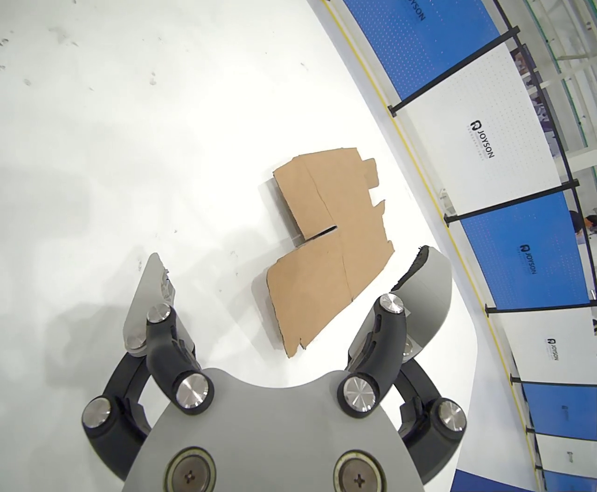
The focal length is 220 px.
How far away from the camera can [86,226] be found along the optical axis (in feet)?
0.42

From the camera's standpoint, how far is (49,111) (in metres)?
0.13

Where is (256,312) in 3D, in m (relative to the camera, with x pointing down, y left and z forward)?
(0.057, 0.022, 0.176)

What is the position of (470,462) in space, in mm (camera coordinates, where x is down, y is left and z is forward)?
(1998, -1703, 1736)

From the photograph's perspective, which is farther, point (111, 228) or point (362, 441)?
point (111, 228)

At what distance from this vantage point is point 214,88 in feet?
0.68

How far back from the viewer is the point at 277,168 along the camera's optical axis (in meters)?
0.23

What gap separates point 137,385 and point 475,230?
11.708 ft

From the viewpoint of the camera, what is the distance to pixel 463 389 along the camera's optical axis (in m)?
0.35

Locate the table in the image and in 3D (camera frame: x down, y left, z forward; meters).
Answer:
(117, 140), at (-0.068, 0.112, 0.150)

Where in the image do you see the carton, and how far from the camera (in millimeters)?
(326, 224), 220 millimeters

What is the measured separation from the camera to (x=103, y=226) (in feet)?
0.44

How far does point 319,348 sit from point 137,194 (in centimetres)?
19.1

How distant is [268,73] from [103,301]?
0.922ft

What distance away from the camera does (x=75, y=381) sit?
4.33 inches

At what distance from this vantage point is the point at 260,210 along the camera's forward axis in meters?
0.20

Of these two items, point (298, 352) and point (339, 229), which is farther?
point (339, 229)

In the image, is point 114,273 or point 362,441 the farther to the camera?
point 114,273

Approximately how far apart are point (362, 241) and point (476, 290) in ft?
11.87
